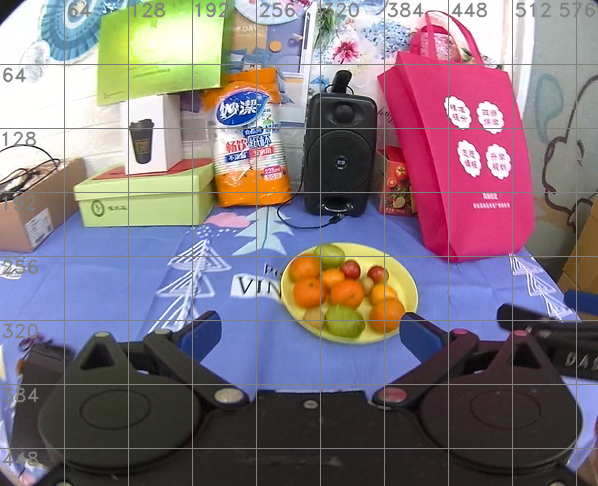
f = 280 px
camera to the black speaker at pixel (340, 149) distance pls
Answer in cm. 46.0
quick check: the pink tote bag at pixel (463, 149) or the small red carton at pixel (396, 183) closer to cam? pink tote bag
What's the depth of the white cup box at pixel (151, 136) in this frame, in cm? 41.7
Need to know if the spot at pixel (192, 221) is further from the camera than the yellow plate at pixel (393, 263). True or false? True
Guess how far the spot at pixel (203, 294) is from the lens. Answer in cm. 33.4
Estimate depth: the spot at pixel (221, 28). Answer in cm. 34.7
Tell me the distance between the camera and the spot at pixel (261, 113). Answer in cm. 47.3
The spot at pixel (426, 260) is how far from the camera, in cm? 43.7
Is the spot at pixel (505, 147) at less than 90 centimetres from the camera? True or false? True
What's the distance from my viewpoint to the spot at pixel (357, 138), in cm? 44.8
